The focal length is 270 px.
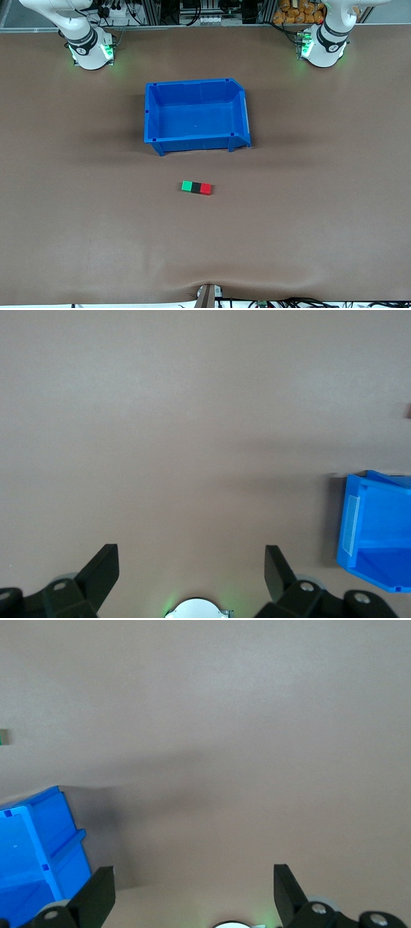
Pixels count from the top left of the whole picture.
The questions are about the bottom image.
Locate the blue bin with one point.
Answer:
(28, 850)

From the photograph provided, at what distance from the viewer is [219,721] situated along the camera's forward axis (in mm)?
581

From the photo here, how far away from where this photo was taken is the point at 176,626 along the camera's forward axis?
540 millimetres

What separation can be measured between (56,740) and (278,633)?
523 millimetres

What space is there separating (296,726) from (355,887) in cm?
43.3

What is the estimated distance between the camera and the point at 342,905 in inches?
26.65

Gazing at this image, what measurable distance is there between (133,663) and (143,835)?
1.258 ft

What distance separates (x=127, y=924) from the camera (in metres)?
0.71

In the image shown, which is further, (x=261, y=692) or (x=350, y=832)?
(x=350, y=832)

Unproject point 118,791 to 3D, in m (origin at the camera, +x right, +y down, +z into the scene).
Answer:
(-0.200, 0.040, 0.627)

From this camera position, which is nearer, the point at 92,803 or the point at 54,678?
the point at 54,678

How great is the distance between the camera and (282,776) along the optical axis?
604mm

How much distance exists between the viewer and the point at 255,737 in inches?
23.07

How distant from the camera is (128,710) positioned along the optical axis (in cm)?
58.3

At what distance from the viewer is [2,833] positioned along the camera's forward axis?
65.0 centimetres

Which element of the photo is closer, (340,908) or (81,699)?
(81,699)

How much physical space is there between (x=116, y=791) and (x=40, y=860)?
0.20 m

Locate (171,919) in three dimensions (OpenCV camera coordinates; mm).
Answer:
(-86, 375, 703)
